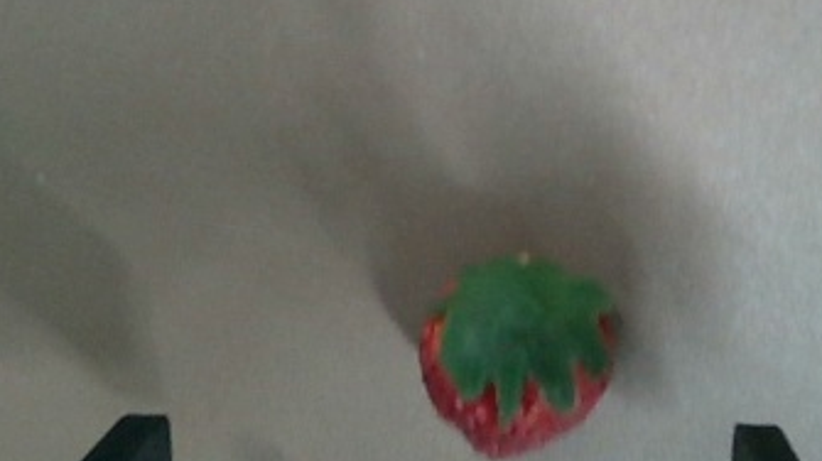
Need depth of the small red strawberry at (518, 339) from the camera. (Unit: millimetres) It's 143 millimetres away.
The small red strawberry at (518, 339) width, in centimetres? Just about 2.8 centimetres.
